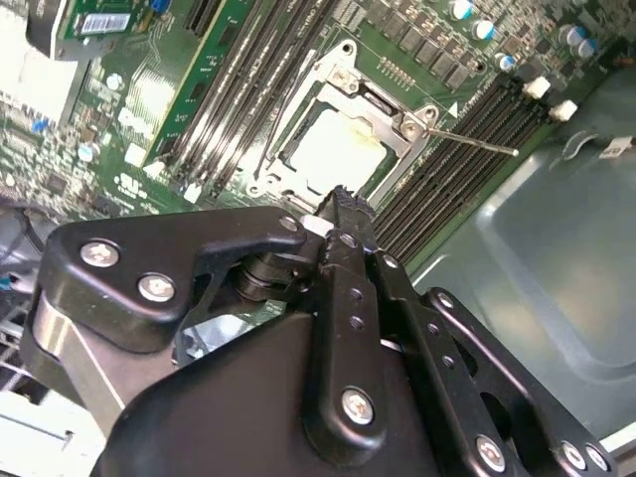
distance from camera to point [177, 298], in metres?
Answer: 0.069 m
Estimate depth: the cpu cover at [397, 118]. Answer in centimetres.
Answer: 21.3 cm
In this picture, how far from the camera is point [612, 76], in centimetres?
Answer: 20.0 cm
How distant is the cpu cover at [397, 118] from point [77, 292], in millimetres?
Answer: 185 mm
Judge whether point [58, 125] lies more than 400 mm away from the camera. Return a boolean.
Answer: false
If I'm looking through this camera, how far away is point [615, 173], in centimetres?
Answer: 17.5 cm
